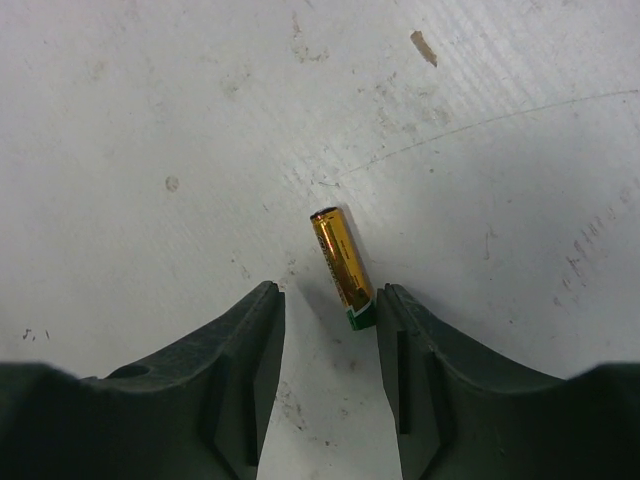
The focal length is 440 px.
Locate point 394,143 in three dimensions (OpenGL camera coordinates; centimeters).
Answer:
(2.4, 3.2, -14.1)

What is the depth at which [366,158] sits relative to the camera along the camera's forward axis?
0.478ft

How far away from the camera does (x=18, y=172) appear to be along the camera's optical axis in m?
0.215

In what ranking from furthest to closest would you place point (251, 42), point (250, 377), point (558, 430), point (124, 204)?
point (124, 204) > point (251, 42) > point (250, 377) > point (558, 430)

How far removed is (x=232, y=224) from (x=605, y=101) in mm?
130

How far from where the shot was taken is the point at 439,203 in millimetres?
138

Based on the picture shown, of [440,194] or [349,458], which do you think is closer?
[440,194]

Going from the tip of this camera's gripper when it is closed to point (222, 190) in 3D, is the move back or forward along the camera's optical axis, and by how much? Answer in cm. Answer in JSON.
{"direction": "forward", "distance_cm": 2.1}

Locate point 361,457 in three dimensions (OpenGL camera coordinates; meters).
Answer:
(0.016, -0.084, -0.166)

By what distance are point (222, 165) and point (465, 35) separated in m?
0.096

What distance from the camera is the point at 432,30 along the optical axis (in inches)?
5.13

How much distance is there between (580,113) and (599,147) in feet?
0.036

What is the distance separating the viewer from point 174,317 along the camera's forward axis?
191mm

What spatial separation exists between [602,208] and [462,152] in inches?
1.69

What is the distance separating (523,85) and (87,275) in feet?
0.652

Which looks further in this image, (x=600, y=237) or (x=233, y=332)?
(x=600, y=237)

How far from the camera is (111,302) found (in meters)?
0.205

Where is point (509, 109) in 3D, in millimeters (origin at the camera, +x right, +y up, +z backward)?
(56, 39, -126)

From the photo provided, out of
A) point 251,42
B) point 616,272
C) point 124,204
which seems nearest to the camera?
point 616,272

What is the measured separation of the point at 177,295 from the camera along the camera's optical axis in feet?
0.618

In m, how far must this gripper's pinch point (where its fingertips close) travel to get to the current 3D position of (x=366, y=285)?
0.013

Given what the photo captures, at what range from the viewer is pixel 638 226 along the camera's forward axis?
117mm

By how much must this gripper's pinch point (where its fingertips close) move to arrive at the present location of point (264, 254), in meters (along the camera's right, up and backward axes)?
(-0.025, 0.012, -0.019)

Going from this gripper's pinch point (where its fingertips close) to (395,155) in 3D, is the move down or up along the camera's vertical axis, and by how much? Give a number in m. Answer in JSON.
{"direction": "up", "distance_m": 0.046}

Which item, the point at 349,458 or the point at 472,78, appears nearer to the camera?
the point at 472,78

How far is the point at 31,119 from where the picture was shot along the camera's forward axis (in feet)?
0.674
